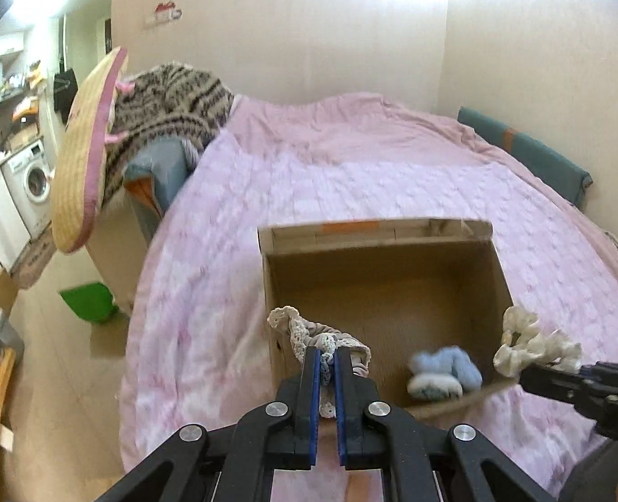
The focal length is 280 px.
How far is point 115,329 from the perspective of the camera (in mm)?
933

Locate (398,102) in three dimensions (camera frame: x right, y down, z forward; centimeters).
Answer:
(49.5, -86.7, 138.2)

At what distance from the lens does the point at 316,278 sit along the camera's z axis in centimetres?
34.5

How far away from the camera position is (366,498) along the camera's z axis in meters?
0.20

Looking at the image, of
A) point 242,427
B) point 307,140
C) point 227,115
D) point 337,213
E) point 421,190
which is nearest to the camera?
point 242,427

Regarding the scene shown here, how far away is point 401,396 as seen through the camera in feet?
0.97

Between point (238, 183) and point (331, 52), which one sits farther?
point (331, 52)

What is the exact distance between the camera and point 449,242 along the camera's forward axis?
300 mm

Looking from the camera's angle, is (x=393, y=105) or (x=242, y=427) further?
(x=393, y=105)

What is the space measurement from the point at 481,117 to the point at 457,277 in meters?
1.39

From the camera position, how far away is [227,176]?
0.68 metres

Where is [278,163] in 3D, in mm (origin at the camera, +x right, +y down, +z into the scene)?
(-98, -275, 839)

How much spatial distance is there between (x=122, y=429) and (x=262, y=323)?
0.27 meters

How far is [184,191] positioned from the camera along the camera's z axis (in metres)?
0.56

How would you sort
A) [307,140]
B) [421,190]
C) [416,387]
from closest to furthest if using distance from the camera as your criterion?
[416,387], [421,190], [307,140]

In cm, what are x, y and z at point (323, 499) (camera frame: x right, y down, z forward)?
(1.0, 25.6, 20.3)

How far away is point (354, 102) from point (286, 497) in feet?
5.33

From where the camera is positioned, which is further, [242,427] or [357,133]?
[357,133]

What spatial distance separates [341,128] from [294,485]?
1.40 metres

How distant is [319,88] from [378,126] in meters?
0.54

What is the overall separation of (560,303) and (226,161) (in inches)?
35.38

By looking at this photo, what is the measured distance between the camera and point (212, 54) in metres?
1.27

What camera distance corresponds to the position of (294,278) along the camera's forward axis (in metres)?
0.34
